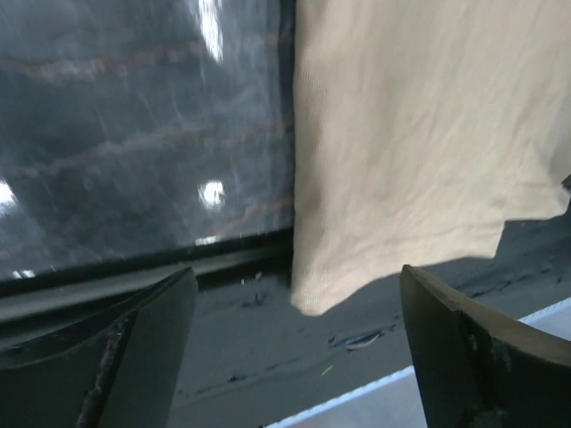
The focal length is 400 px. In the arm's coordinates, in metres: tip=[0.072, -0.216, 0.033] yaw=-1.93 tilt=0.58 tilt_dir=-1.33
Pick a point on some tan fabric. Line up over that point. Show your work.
Tan fabric: pixel (450, 102)
Going straight down, the gripper lands at: (266, 243)
Error right in the image ≈ 0.083 m
Error up in the image ≈ 0.052 m
Image right, in the arm's axes = (cos(yaw), sin(yaw)) = (cos(-1.93), sin(-1.93)) = (-0.352, -0.936)
Image up, in the arm's axes = (-sin(yaw), cos(yaw)) = (0.936, -0.352)
Move = error right × image right + error up × image up = 0.083 × (-0.352, -0.936) + 0.052 × (0.936, -0.352) = (0.019, -0.096) m
Target = tip + move = (0.072, -0.216) + (0.019, -0.096) = (0.091, -0.312) m
Distance to move = √(0.019² + (-0.096)²) = 0.098 m
Lined up already (within 0.02 m)? 0.098 ≥ 0.02, so no
